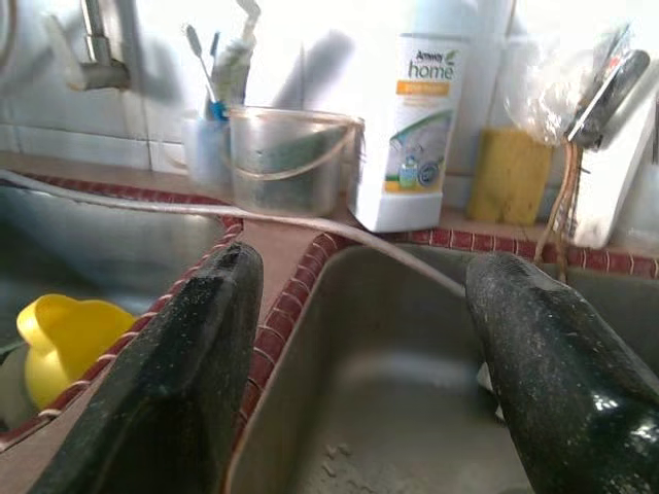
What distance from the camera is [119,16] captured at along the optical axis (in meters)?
0.45

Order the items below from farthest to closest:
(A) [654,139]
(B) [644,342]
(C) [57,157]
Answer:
(C) [57,157]
(B) [644,342]
(A) [654,139]

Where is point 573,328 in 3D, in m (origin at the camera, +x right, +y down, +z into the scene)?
(0.038, 0.013, 0.064)

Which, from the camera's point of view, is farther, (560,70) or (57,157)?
(57,157)

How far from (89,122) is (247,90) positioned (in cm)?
21.7

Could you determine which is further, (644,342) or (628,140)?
(644,342)

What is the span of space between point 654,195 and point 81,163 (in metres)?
0.62

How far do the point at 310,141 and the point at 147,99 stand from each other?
251 mm

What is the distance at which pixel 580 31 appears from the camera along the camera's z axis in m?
0.28

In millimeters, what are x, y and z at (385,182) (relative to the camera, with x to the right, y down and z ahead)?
(48, -51, 352)

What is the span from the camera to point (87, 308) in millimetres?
339

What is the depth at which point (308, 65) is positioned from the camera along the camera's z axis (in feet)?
1.40

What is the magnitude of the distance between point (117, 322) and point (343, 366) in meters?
0.21

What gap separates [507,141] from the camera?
38.1 cm

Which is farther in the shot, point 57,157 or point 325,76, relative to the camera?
point 57,157

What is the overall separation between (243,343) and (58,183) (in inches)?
18.79

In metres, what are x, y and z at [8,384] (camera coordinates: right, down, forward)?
(-0.248, 0.110, 0.320)

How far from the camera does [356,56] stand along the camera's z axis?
414 mm

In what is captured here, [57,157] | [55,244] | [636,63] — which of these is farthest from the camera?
[57,157]

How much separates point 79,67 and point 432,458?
0.50 m

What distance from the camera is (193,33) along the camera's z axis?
0.34 metres

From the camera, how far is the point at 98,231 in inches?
17.86

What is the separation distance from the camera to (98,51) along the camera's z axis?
432 millimetres
